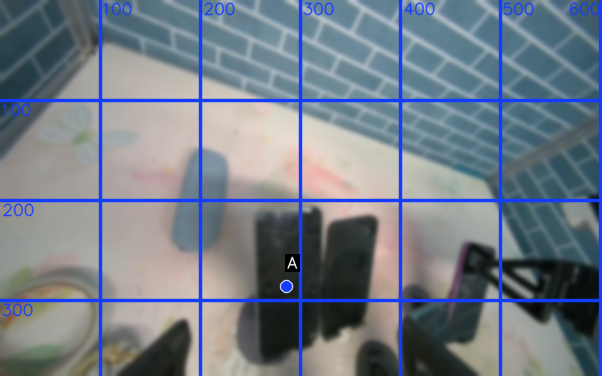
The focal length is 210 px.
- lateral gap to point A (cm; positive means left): 0.4
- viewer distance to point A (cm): 21.3
